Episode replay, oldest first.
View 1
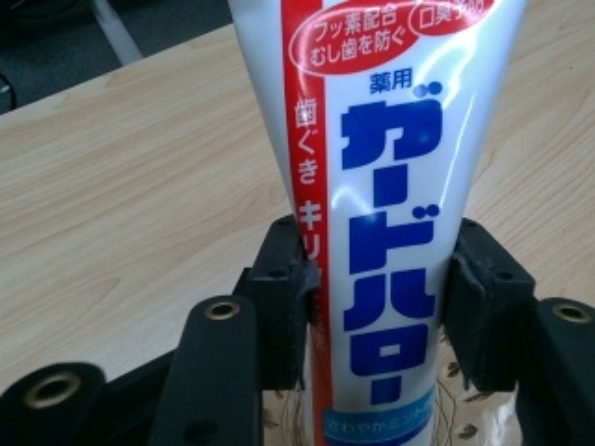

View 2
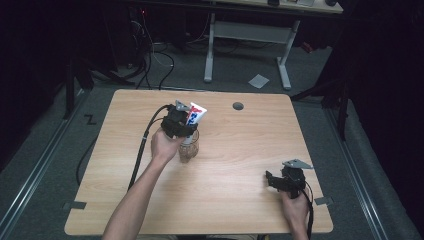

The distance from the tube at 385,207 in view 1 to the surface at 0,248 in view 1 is 26.4 cm.
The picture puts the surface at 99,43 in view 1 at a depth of 135.1 cm.
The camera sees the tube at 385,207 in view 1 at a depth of 7.8 cm.
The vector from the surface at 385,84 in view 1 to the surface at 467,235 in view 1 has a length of 4.1 cm.
